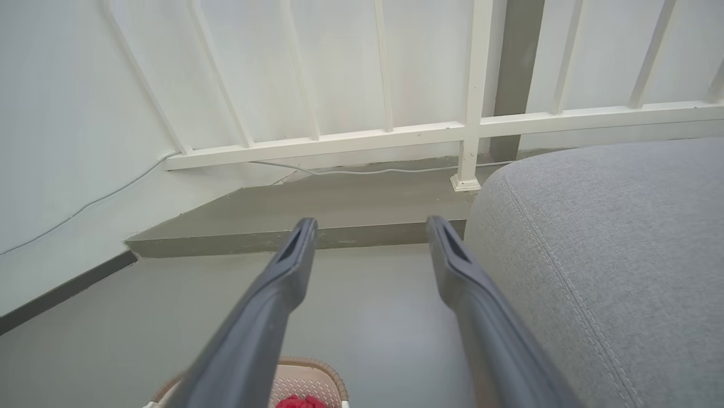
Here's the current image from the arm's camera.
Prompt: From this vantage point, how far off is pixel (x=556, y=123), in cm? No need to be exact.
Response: 64

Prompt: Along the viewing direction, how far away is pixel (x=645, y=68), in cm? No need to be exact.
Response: 58

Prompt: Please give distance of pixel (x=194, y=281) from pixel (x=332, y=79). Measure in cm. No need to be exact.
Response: 70

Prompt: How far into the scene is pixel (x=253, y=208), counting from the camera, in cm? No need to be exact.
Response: 85

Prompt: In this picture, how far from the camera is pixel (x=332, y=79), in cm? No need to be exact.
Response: 84

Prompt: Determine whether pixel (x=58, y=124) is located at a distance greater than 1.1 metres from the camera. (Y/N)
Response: N

